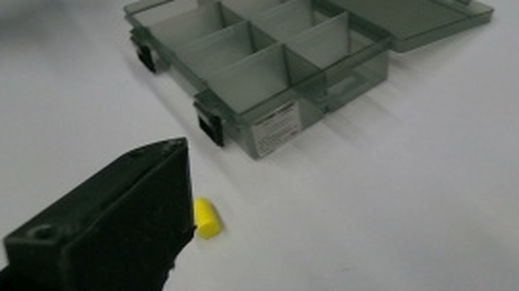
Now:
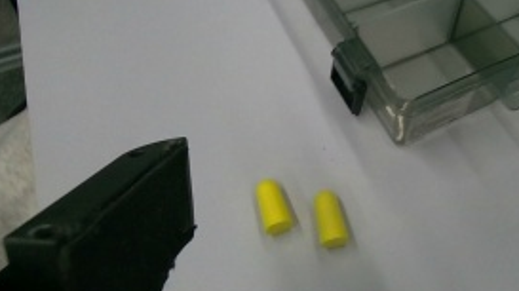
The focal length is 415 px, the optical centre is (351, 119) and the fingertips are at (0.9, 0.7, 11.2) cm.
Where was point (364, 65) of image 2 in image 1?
[214, 104]
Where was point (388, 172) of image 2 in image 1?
[250, 179]
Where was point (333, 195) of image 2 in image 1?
[207, 202]
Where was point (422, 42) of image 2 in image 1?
[267, 89]
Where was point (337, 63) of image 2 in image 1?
[198, 111]
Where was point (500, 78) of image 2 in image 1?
[316, 93]
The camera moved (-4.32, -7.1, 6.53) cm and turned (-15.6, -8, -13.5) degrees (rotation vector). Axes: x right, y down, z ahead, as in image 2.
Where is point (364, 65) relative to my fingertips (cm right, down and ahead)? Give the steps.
Match in image 1: (214, 104)
Lens distortion: small
Without the rotation = (214, 104) rotated by (15.6, 8, 13.5) degrees = (291, -36)
Parallax in y = -36 - 65 = -101 px
Pixels from centre = -36 - 119 = -155 px
Depth = (focal length · move down - pixels from centre · move ahead) / parallax = (415 · (-7.1) - (-155) · 6.53) / (-101) = (-2946.5 - (-1012.15)) / (-101) = -1934.35 / (-101) = 19.2 cm
Right of the camera = (x - centre x) · depth / focal length = (364 - 351) · 19.2 / 415 = 0.6 cm
Down from the camera = (y - centre y) · depth / focal length = (65 - 119) · 19.2 / 415 = -2.5 cm
Offset = (right, down, depth) - fingertips = (0.6, -2.5, 19.2) - (0.9, 0.7, 11.2) = (-0.3, -3.2, 8.0) cm
Between the fingers? no
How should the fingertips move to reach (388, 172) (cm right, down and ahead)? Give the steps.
Match in image 1: (250, 179)
Lens distortion: small
Without the rotation = (250, 179) rotated by (15.6, 8, 13.5) degrees = (312, 48)
Parallax in y = 48 - 172 = -124 px
Pixels from centre = 48 - 119 = -71 px
Depth = (focal length · move down - pixels from centre · move ahead) / parallax = (415 · (-7.1) - (-71) · 6.53) / (-124) = (-2946.5 - (-463.63)) / (-124) = -2482.87 / (-124) = 20.0 cm
Right of the camera = (x - centre x) · depth / focal length = (388 - 351) · 20.0 / 415 = 1.8 cm
Down from the camera = (y - centre y) · depth / focal length = (172 - 119) · 20.0 / 415 = 2.6 cm
Offset = (right, down, depth) - fingertips = (1.8, 2.6, 20.0) - (0.9, 0.7, 11.2) = (0.9, 1.9, 8.8) cm
Between the fingers? no
